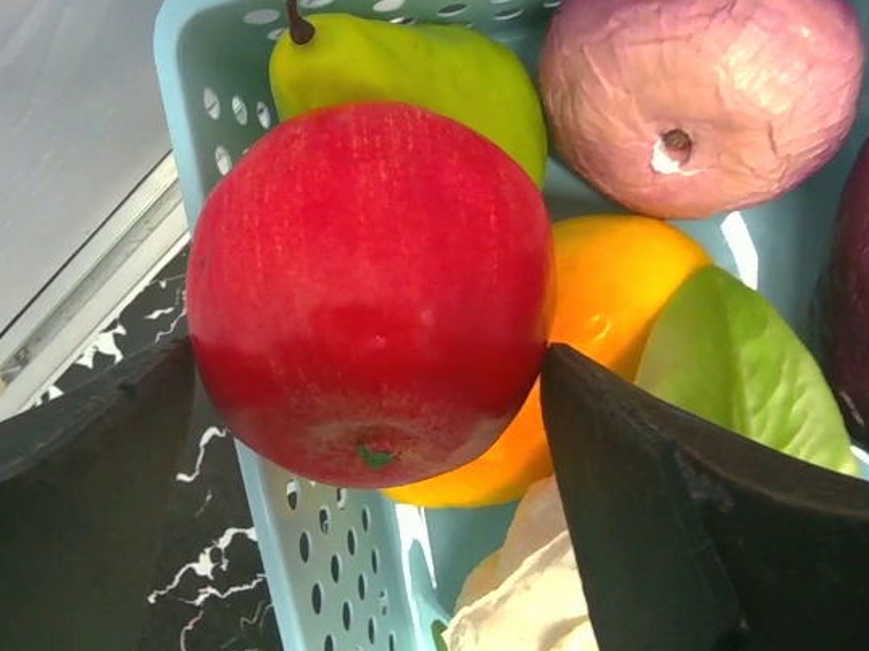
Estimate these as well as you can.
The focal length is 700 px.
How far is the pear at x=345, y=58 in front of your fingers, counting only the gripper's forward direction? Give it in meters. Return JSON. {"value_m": 0.052}
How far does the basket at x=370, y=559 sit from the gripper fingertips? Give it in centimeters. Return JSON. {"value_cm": 11.0}
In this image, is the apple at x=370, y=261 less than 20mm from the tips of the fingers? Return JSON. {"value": false}
